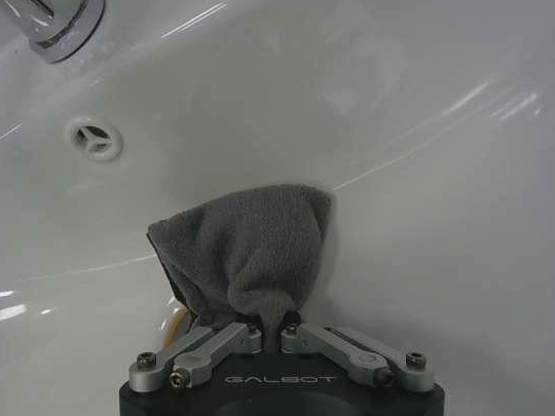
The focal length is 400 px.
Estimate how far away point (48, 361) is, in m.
0.285
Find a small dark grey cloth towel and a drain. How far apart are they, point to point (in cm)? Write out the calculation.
Small dark grey cloth towel: pixel (242, 254), depth ≈ 18.5 cm
Drain: pixel (95, 137), depth ≈ 21.5 cm
Gap across the image ≈ 10.0 cm
Depth gap = 21.5 − 18.5 = 3.0 cm
Total distance = √(gap across the image² + depth gap²) = √(10.0² + 3.0²) = 10.4 cm
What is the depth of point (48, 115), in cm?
20.7
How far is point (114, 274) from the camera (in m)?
0.275
